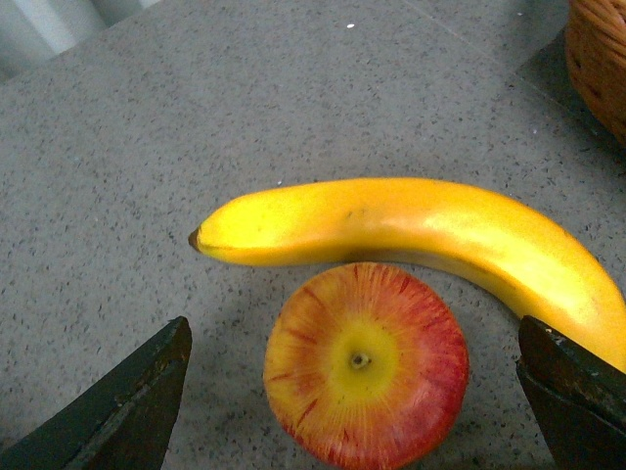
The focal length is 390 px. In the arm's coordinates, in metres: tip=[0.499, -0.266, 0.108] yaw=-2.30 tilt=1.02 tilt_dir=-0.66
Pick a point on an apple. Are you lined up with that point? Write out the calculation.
Apple: at (367, 367)
Where the gripper would land if it went straight down: (347, 337)
Offset right in the image ~ 0.005 m
Offset up in the image ~ -0.009 m
Image right, in the arm's axes = (cos(yaw), sin(yaw)) = (cos(-2.30), sin(-2.30)) = (-0.666, -0.746)
Image up, in the arm's axes = (-sin(yaw), cos(yaw)) = (0.746, -0.666)
Move = offset right * image right + offset up * image up = 0.005 * (-0.666, -0.746) + (-0.009) * (0.746, -0.666) = (-0.010, 0.002) m
Goal = tip + move = (0.499, -0.266) + (-0.010, 0.002) = (0.489, -0.264) m
Distance to move = sqrt((-0.010)**2 + 0.002**2) = 0.010 m
Lined up (within 0.02 m)? 0.010 < 0.02, so yes
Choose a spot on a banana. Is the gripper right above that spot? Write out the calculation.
Banana: at (411, 230)
Where the gripper would land if it went straight down: (347, 337)
Offset right in the image ~ 0.027 m
Offset up in the image ~ 0.049 m
Image right, in the arm's axes = (cos(yaw), sin(yaw)) = (cos(-2.30), sin(-2.30)) = (-0.666, -0.746)
Image up, in the arm's axes = (-sin(yaw), cos(yaw)) = (0.746, -0.666)
Move = offset right * image right + offset up * image up = 0.027 * (-0.666, -0.746) + 0.049 * (0.746, -0.666) = (0.019, -0.053) m
Goal = tip + move = (0.499, -0.266) + (0.019, -0.053) = (0.518, -0.319) m
Distance to move = sqrt(0.019**2 + (-0.053)**2) = 0.056 m
Lined up (within 0.02 m)? 0.056 >= 0.02, so no
